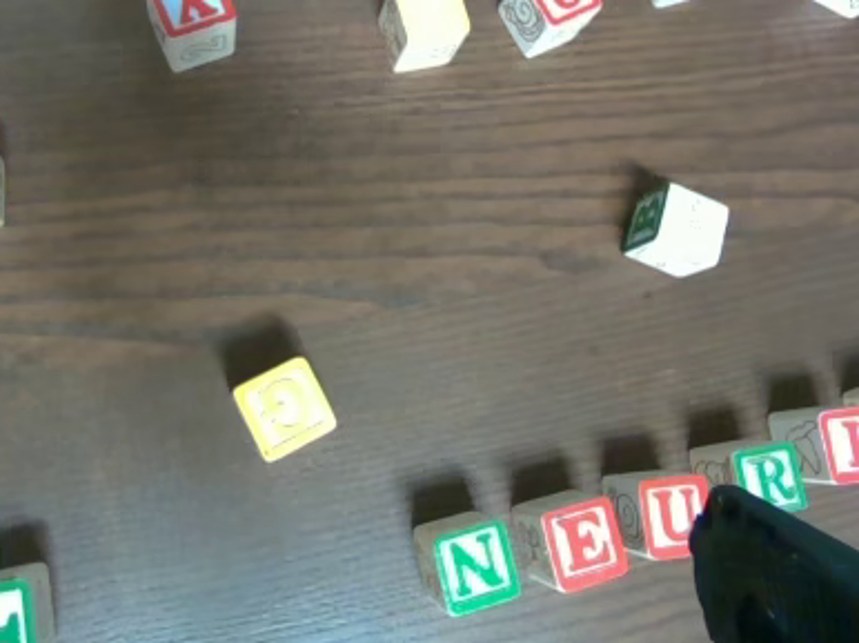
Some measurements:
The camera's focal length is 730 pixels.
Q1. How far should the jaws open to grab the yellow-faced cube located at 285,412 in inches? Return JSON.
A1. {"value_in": 1}

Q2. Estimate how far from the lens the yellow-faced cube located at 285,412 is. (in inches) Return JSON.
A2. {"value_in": 11}

